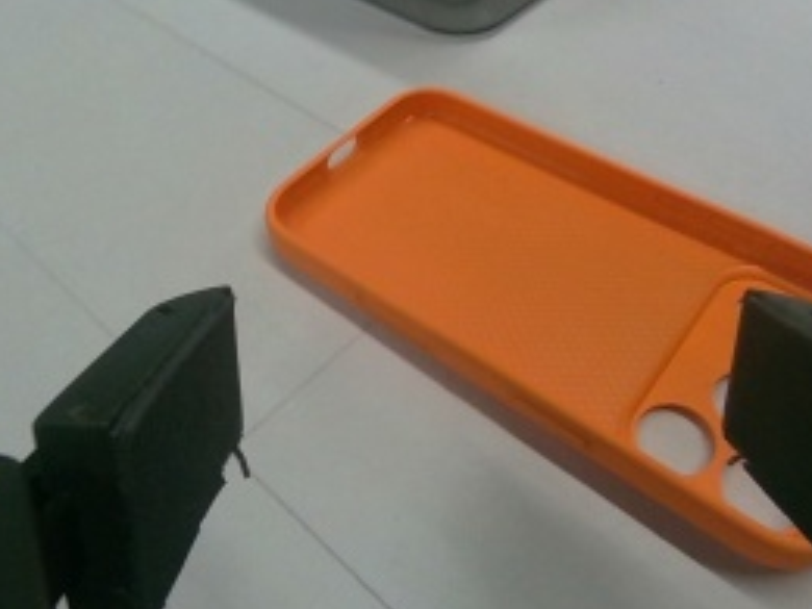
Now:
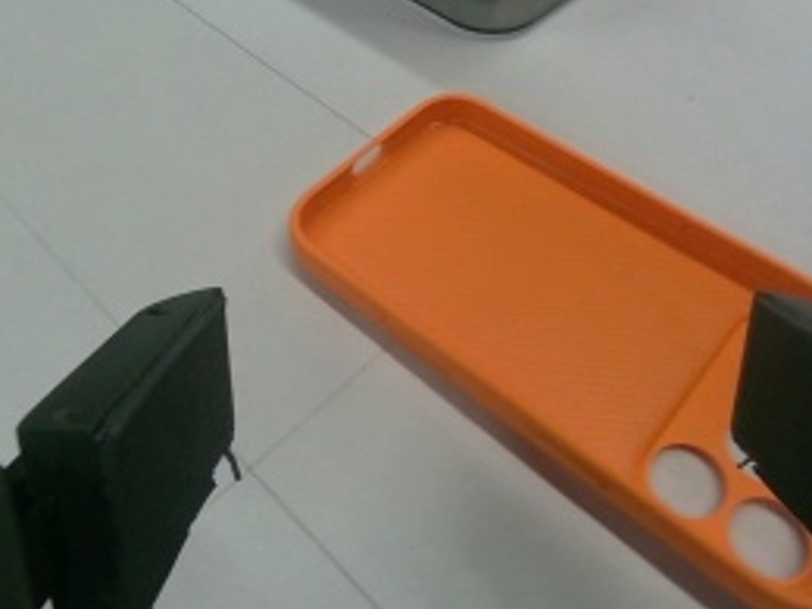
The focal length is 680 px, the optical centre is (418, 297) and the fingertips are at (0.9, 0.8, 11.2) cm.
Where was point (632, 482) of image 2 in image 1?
[618, 440]
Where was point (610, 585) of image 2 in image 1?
[603, 547]
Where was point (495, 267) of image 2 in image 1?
[472, 245]
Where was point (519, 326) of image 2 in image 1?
[499, 300]
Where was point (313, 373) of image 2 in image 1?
[294, 355]
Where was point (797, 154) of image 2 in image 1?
[770, 128]
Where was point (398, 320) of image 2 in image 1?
[378, 301]
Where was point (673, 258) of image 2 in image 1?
[650, 228]
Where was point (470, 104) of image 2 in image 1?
[442, 98]
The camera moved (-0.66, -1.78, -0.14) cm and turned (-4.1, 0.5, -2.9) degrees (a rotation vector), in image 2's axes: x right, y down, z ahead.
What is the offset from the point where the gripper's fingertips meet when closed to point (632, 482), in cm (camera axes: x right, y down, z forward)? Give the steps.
In image 1: (618, 440)
Lens distortion: small
Without the rotation = (618, 440) rotated by (4.1, -0.5, 2.9) degrees = (603, 399)
Parallax in y = 399 - 482 = -83 px
Pixels from centre = 399 - 297 = 102 px
Depth = (focal length * move down - pixels from centre * move ahead) / parallax = (680 * (-1.78) - 102 * (-0.14)) / (-83) = (-1210.4 - (-14.28)) / (-83) = -1196.12 / (-83) = 14.4 cm
Right of the camera = (x - centre x) * depth / focal length = (632 - 418) * 14.4 / 680 = 4.5 cm
Down from the camera = (y - centre y) * depth / focal length = (482 - 297) * 14.4 / 680 = 3.9 cm
From the fingertips = (right, down, depth) - fingertips = (4.5, 3.9, 14.4) - (0.9, 0.8, 11.2) = (3.6, 3.1, 3.2) cm
Is that point where the fingertips would close? no
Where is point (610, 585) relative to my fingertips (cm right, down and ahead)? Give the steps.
In image 1: (603, 547)
Lens distortion: small
Without the rotation = (603, 547) rotated by (4.1, -0.5, 2.9) degrees = (581, 501)
Parallax in y = 501 - 585 = -84 px
Pixels from centre = 501 - 297 = 204 px
Depth = (focal length * move down - pixels from centre * move ahead) / parallax = (680 * (-1.78) - 204 * (-0.14)) / (-84) = (-1210.4 - (-28.56)) / (-84) = -1181.84 / (-84) = 14.1 cm
Right of the camera = (x - centre x) * depth / focal length = (610 - 418) * 14.1 / 680 = 4.0 cm
Down from the camera = (y - centre y) * depth / focal length = (585 - 297) * 14.1 / 680 = 6.0 cm
From the fingertips = (right, down, depth) - fingertips = (4.0, 6.0, 14.1) - (0.9, 0.8, 11.2) = (3.1, 5.2, 2.9) cm
Is that point where the fingertips would close? no
